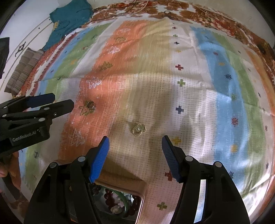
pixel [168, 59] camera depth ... 229 millimetres
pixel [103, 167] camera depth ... 166 millimetres
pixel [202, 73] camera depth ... 204 millimetres
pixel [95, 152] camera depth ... 85 millimetres
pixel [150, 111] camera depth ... 192 millimetres
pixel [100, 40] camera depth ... 313 millimetres
